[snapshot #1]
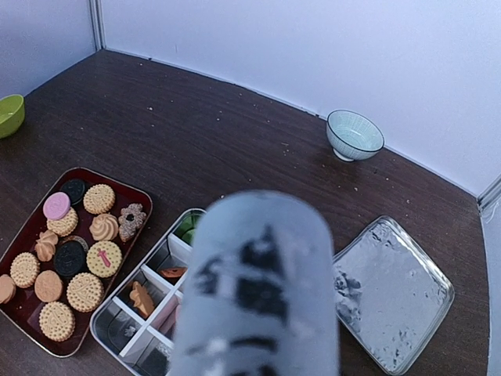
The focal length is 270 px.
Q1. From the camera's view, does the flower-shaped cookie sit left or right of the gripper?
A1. Left

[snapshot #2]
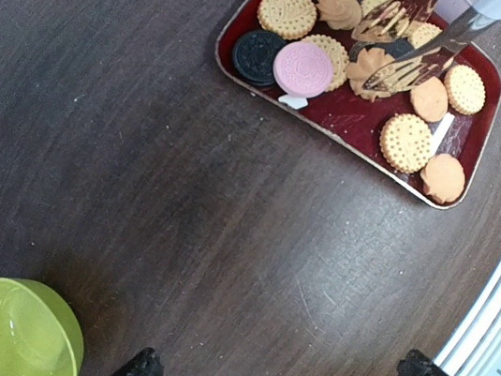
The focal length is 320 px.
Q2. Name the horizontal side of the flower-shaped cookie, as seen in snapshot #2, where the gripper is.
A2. Left

